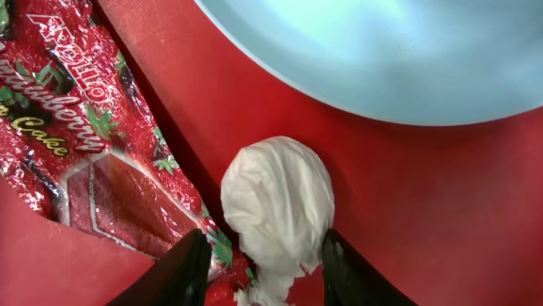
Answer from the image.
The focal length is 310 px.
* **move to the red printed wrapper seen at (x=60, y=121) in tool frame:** Left 2.7 in, up 1.2 in and forward 0.9 in.
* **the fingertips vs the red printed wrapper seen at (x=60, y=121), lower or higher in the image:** Lower.
